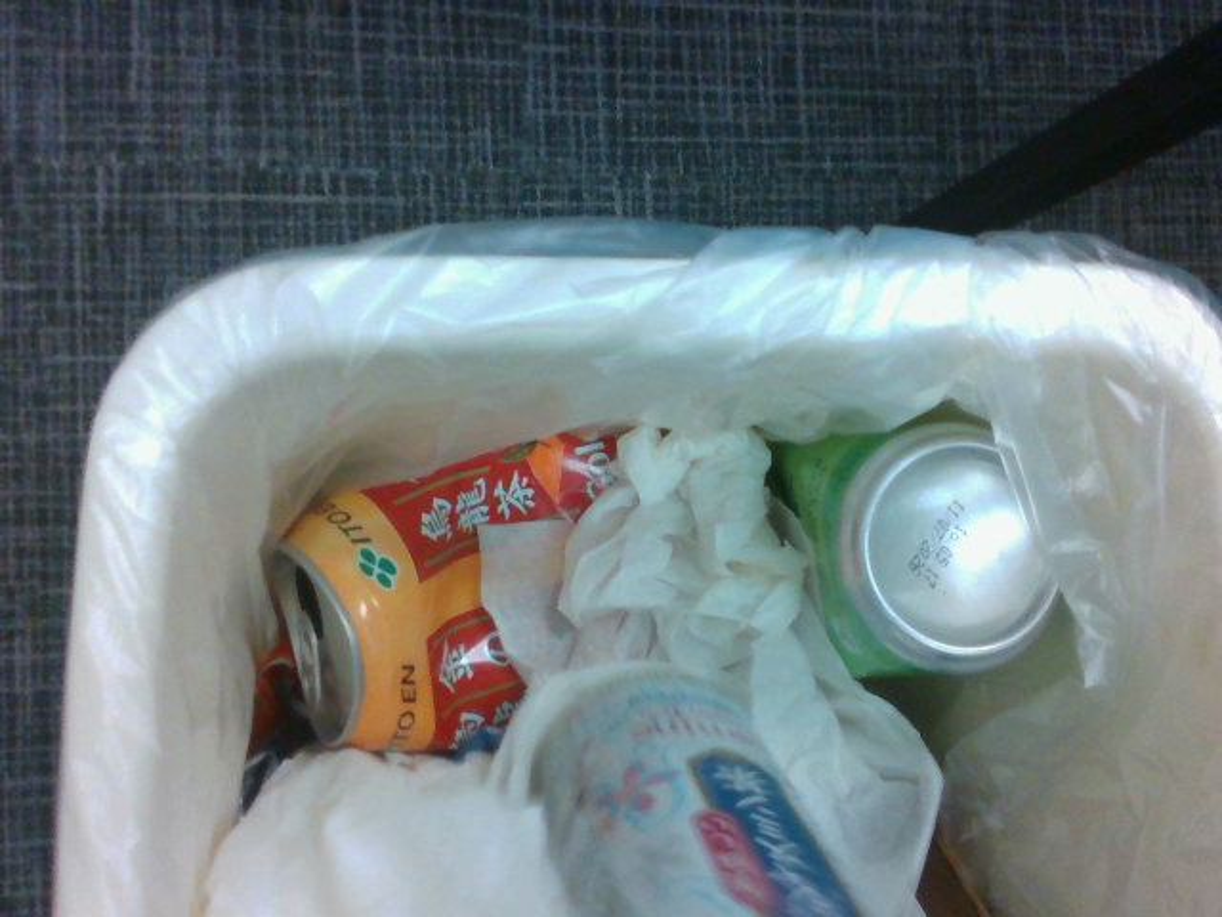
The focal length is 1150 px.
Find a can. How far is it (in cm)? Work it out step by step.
Pixel: (930, 564)
Edge pixels: (886, 434), (960, 671)
Size in pixels = √((960 - 886)² + (671 - 434)²) = 248 px
Actual size ≈ 6.4 cm
Distance from the camera = focal length · actual size / size in pixels = 1150 · 6.4 / 248 = 29.7 cm
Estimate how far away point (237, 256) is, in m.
0.63
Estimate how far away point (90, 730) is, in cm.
21.5
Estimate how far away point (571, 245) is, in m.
0.23
